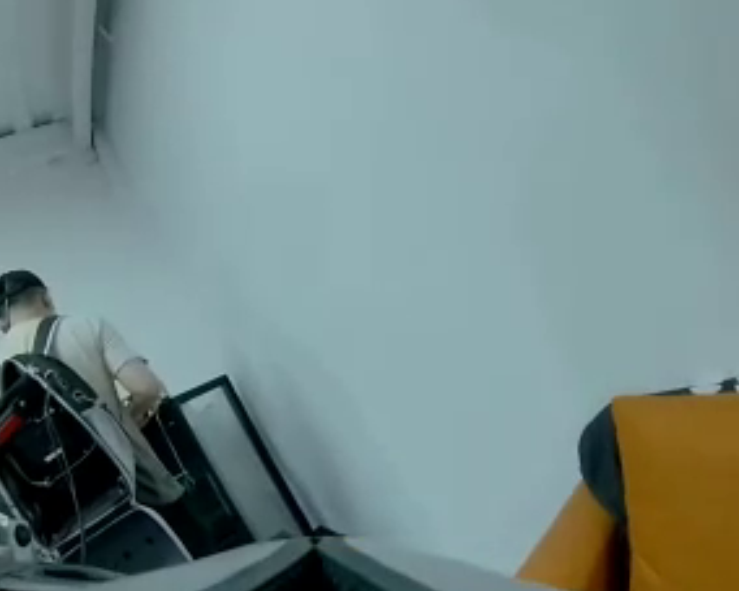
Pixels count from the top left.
Along the camera's viewing axis, the spot at pixel (107, 214) is 205.9 cm out.
Of the spot at pixel (618, 365) and the spot at pixel (693, 347), the one nearer the lens is the spot at pixel (693, 347).
The photo places the spot at pixel (79, 243) at a depth of 192.5 cm.
The range from the camera to the spot at pixel (53, 238) is 185.5 cm.
